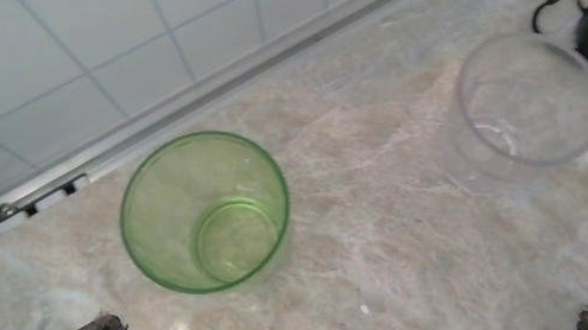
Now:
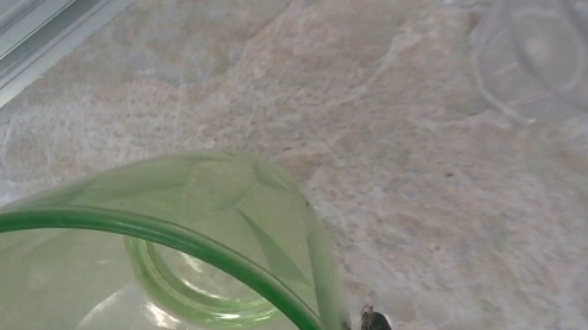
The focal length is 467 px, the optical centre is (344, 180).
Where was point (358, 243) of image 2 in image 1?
[353, 256]
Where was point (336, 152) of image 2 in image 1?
[347, 197]
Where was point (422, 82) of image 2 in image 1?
[406, 162]
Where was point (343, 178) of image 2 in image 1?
[349, 214]
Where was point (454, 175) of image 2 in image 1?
[421, 221]
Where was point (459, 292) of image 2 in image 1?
[417, 298]
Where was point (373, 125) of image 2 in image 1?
[372, 184]
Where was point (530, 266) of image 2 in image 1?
[468, 289]
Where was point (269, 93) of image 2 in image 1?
[311, 157]
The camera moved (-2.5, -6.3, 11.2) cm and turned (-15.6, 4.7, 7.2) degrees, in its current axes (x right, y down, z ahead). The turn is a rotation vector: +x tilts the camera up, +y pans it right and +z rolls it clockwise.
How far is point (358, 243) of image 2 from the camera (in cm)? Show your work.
In image 1: (353, 256)
Lens distortion: small
Without the rotation = (353, 256) rotated by (15.6, -4.7, -7.2) degrees = (316, 129)
Disparity in y = 129 - 243 = -114 px
Pixels from centre = 129 - 180 = -51 px
Depth = (focal length * move down - pixels from centre * move ahead) / disparity = (467 * (-6.3) - (-51) * 11.2) / (-114) = (-2942.1 - (-571.2)) / (-114) = -2370.9 / (-114) = 20.8 cm
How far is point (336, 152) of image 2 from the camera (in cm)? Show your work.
In image 1: (347, 197)
Lens distortion: small
Without the rotation = (347, 197) rotated by (15.6, -4.7, -7.2) degrees = (302, 70)
Disparity in y = 70 - 152 = -82 px
Pixels from centre = 70 - 180 = -110 px
Depth = (focal length * move down - pixels from centre * move ahead) / disparity = (467 * (-6.3) - (-110) * 11.2) / (-82) = (-2942.1 - (-1232)) / (-82) = -1710.1 / (-82) = 20.9 cm
